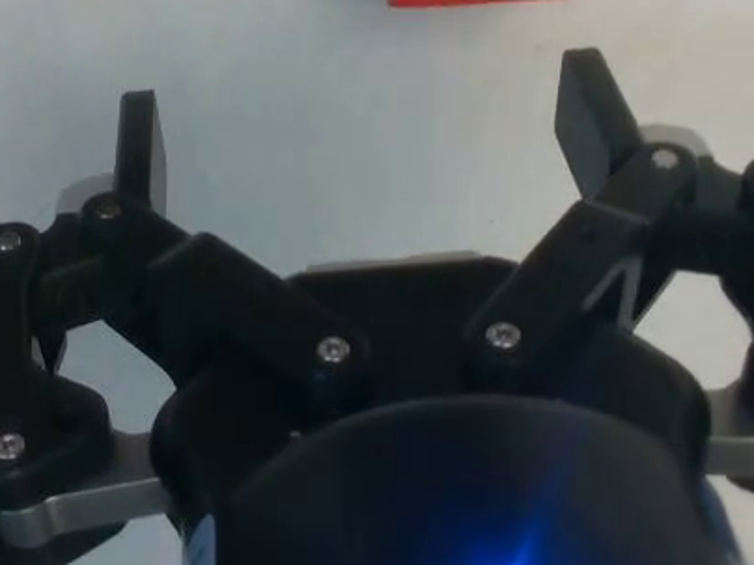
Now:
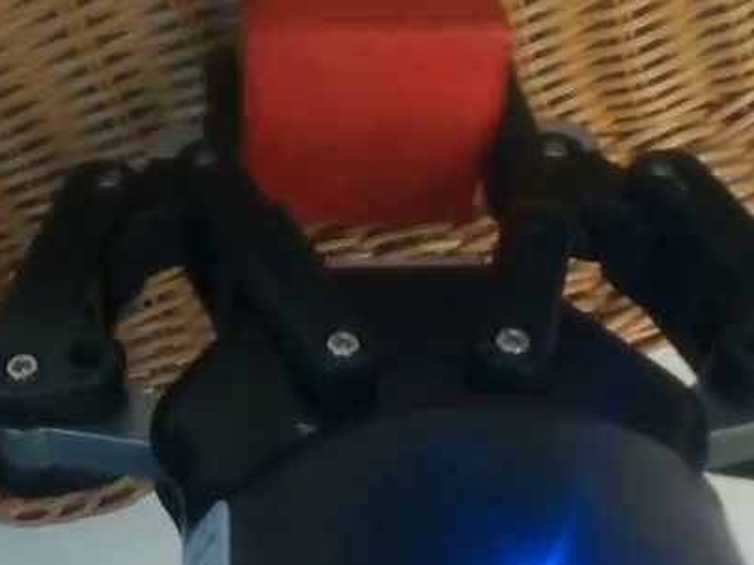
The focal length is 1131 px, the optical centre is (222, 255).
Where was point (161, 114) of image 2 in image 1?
out of view
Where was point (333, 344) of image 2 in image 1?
moved
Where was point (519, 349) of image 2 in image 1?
moved
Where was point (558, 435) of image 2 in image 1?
on the gripper
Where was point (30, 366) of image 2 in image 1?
moved
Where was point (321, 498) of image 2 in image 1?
moved
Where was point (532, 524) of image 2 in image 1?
on the gripper
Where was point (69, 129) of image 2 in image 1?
out of view
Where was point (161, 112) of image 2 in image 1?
out of view
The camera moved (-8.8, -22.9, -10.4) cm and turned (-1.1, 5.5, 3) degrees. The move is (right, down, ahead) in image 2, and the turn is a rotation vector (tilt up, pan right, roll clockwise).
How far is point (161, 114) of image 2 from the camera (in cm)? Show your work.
Match in image 1: out of view, so can't triangulate
Depth by eye ≈ 28.5 cm
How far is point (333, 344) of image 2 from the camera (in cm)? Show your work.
Match in image 1: it moved, so can't triangulate
Depth by eye ≈ 13.7 cm
